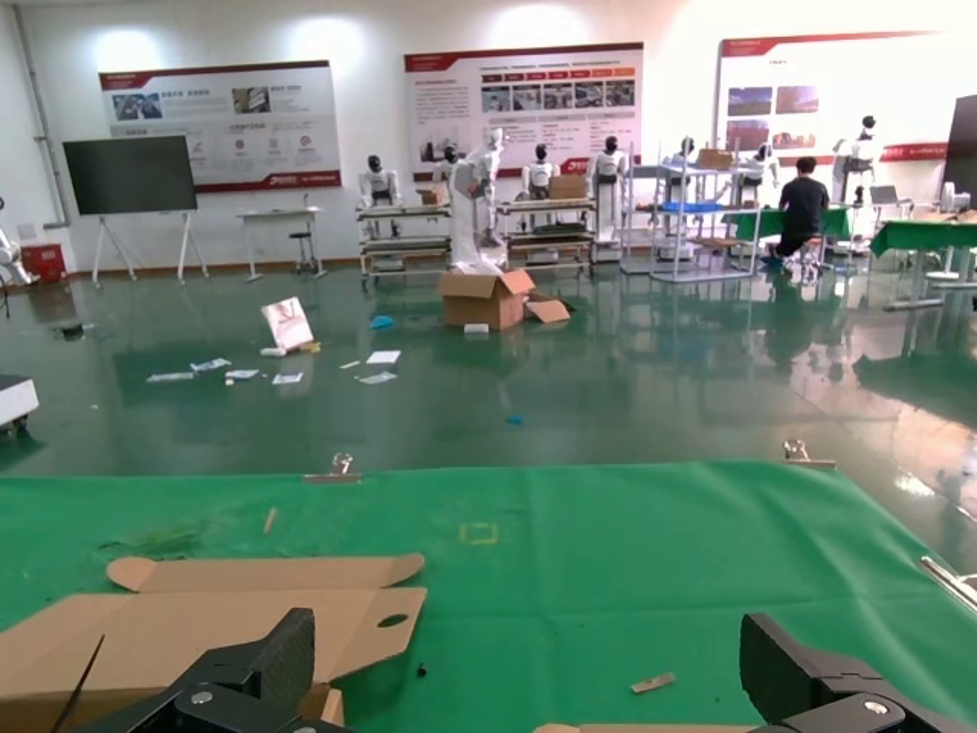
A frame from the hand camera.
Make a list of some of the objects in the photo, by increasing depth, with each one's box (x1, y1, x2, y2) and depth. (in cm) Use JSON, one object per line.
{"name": "open brown cardboard box", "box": [0, 554, 426, 733], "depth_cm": 51.1}
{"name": "open brown cardboard box", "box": [438, 269, 534, 330], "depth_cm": 432.9}
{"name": "white humanoid robot", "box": [742, 144, 780, 208], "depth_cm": 640.1}
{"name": "white humanoid robot", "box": [832, 116, 881, 206], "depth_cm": 654.2}
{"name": "black display screen", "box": [64, 136, 197, 215], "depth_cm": 663.5}
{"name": "red box", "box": [21, 244, 66, 284], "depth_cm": 670.8}
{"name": "white humanoid robot", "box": [521, 144, 560, 228], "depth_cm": 692.1}
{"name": "white humanoid robot", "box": [586, 136, 629, 246], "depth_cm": 698.2}
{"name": "white humanoid robot", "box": [360, 154, 403, 238], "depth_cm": 713.8}
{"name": "black stool", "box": [289, 231, 318, 273], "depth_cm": 746.4}

